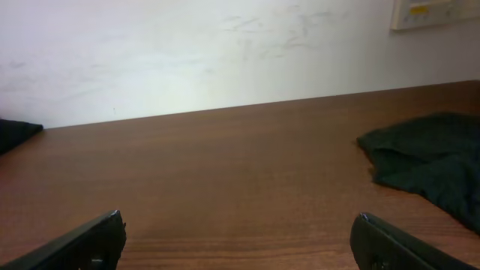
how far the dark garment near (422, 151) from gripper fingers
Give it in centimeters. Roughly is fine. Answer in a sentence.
The fingertips are 40 cm from the dark garment near (422, 151).
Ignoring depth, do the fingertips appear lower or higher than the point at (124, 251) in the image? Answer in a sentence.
In the image, the fingertips appear higher than the point at (124, 251).
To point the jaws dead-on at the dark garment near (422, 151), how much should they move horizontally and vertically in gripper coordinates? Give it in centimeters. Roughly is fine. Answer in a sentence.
In gripper coordinates, pointing the fingers straight at the dark garment near (422, 151) calls for a shift of 28 cm to the right and 11 cm down.
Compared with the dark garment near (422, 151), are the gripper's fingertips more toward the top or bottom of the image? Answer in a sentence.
The gripper's fingertips are closer to the bottom edge than the dark garment near (422, 151).
